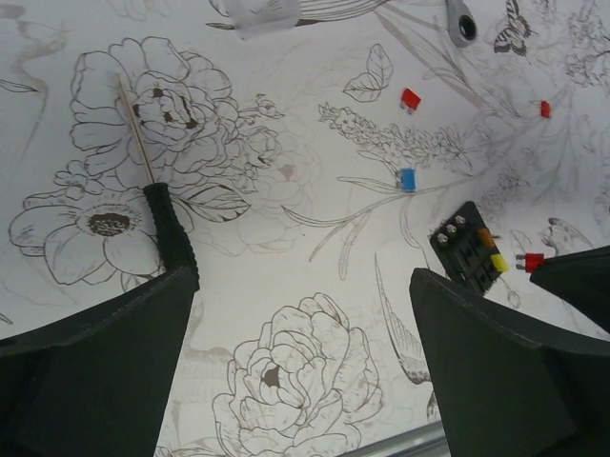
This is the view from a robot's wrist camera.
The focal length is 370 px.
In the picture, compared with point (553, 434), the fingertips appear higher.
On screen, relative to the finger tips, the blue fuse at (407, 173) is higher.
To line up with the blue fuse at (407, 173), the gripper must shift right.
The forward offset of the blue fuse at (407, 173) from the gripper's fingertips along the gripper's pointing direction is 17.5 cm.
